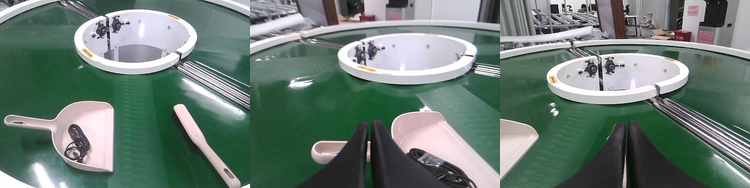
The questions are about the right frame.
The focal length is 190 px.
By my estimate, the point at (516, 90) is 775 millimeters from the camera.
Between the point at (600, 104) and the point at (558, 63), the greater distance from the camera belongs to the point at (558, 63).
The camera's distance to the point at (620, 49) comes out to 1506 millimeters.
The point at (612, 154) and the point at (729, 57) differ in depth, and the closer of them is the point at (612, 154).
The camera sees the point at (747, 160) at a depth of 424 millimeters.
